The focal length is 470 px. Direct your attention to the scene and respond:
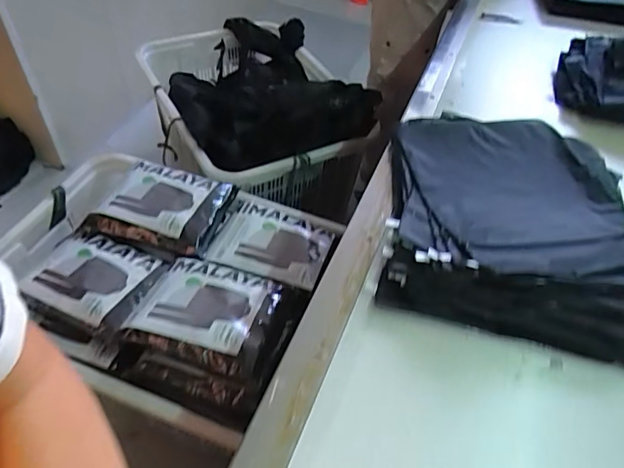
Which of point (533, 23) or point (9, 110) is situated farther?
point (9, 110)

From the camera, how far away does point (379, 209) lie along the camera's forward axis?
66.3 cm

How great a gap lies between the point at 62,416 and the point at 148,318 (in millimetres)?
647

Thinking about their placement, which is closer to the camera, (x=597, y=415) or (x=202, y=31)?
(x=597, y=415)

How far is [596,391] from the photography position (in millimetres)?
512

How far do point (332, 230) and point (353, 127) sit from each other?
38.7 cm

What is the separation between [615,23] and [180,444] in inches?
56.61

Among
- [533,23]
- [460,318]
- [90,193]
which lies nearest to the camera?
[460,318]

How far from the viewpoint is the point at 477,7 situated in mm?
1138

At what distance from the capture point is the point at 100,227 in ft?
3.621

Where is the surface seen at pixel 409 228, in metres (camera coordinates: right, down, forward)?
(0.124, -0.007, 0.600)

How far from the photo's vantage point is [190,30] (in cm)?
172.4

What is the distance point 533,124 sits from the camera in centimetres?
80.1

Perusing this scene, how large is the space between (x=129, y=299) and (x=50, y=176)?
3.410 ft

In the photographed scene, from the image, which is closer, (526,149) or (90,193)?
(526,149)

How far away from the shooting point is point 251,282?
3.245ft

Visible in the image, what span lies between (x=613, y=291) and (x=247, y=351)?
1.998ft

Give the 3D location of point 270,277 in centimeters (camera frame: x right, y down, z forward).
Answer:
(-8.9, 9.4, 101.8)

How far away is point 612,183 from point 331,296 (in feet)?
1.591

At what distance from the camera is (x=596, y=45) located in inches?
36.37

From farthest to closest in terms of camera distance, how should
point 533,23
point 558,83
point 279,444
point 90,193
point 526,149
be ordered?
point 90,193 → point 533,23 → point 558,83 → point 526,149 → point 279,444

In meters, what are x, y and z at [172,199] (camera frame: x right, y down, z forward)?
(-0.337, -0.083, 1.152)

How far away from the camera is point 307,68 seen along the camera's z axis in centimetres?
174.1
